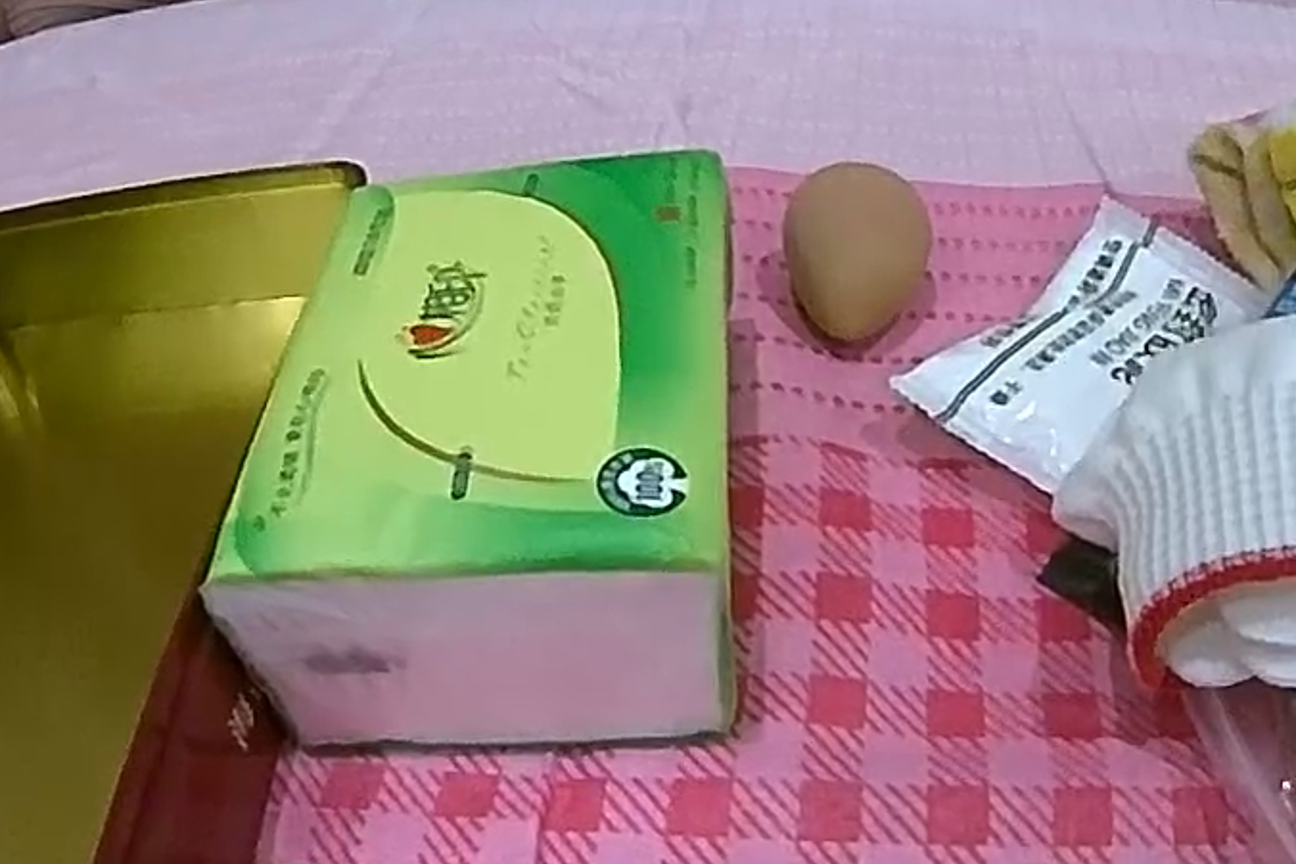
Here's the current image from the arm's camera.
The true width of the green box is 9.0 centimeters.
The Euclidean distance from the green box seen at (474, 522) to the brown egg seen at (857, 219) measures 15.8 centimeters.
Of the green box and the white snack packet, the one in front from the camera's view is the green box.
